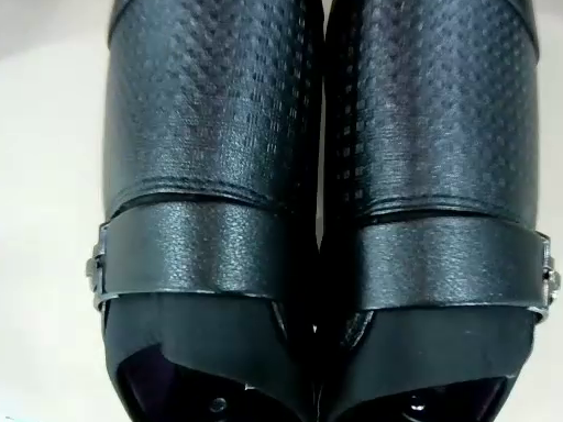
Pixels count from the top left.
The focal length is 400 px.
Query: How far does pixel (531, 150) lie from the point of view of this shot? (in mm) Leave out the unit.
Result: 93
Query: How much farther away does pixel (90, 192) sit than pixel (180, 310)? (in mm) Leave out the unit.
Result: 141
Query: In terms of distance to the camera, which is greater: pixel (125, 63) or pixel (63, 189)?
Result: pixel (63, 189)
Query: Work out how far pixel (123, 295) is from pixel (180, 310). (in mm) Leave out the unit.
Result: 19
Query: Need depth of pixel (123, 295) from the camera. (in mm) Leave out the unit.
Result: 98
